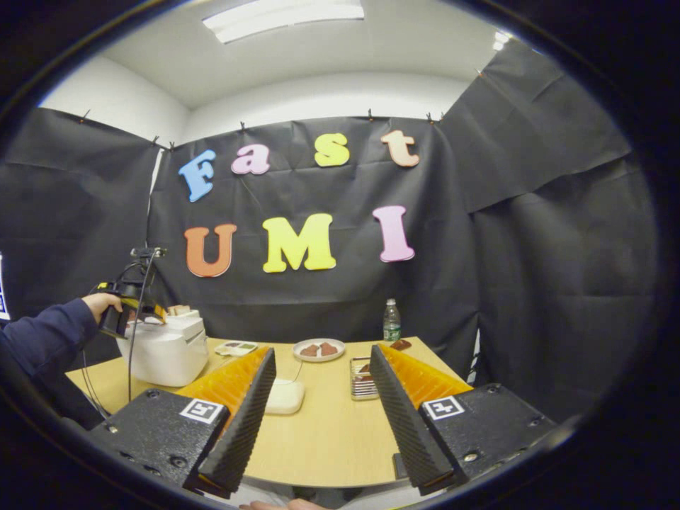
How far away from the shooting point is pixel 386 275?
106.8 cm

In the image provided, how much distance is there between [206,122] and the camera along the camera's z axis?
1557mm

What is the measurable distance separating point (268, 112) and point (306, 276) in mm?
1646

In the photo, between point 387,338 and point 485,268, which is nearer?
point 387,338

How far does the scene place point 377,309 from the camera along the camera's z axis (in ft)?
3.44

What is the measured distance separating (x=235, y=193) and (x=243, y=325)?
805 mm

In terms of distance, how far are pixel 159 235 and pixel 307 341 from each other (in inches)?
41.57

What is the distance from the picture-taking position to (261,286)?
106.0 cm

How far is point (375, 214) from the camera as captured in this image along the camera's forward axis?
3.640ft

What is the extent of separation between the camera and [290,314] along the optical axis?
103.8 cm

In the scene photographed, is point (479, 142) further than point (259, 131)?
No

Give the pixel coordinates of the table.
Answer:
(330, 440)

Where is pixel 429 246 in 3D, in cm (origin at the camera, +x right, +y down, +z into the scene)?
(45.9, -5.3, 109.6)

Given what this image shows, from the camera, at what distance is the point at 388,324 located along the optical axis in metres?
0.76

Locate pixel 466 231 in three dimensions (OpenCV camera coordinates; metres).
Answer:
(0.681, -0.142, 1.077)

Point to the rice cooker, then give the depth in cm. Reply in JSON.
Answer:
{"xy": [170, 348], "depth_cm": 38.6}

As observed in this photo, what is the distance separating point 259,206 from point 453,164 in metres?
1.14

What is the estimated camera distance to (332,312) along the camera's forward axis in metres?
1.04

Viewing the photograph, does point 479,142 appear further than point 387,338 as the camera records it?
Yes
